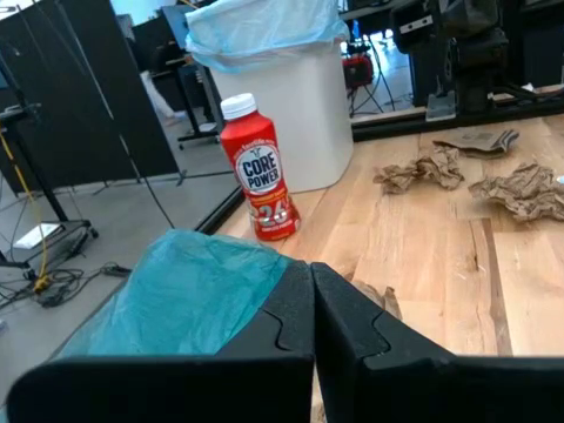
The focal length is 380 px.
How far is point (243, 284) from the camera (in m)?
0.38
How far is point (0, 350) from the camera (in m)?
1.89
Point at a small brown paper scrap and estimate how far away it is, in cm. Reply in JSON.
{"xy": [530, 194], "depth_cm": 41.7}
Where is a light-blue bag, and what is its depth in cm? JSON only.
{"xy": [248, 34], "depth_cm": 48.5}
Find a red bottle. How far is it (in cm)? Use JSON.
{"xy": [248, 134], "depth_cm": 43.1}
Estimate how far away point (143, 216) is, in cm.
303.5
